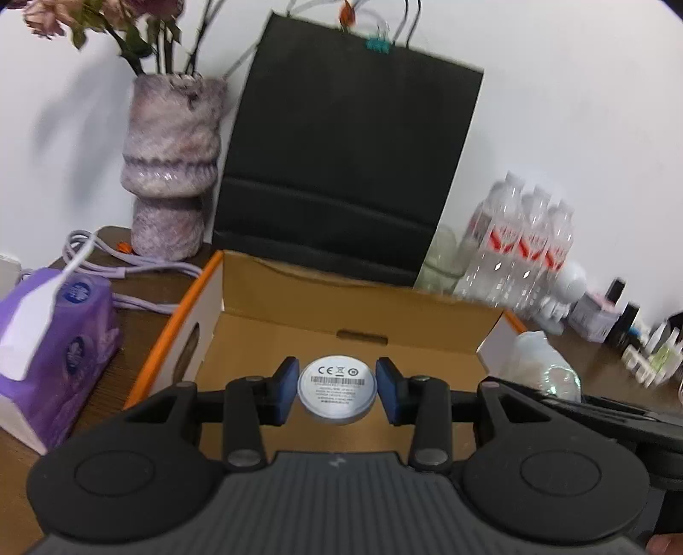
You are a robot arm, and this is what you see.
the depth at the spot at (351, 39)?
roughly 27.4 centimeters
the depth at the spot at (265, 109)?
roughly 29.6 centimeters
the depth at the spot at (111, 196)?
roughly 43.2 centimeters
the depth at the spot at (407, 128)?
roughly 31.3 centimeters
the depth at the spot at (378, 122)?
roughly 31.3 centimeters
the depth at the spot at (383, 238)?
roughly 37.0 centimeters
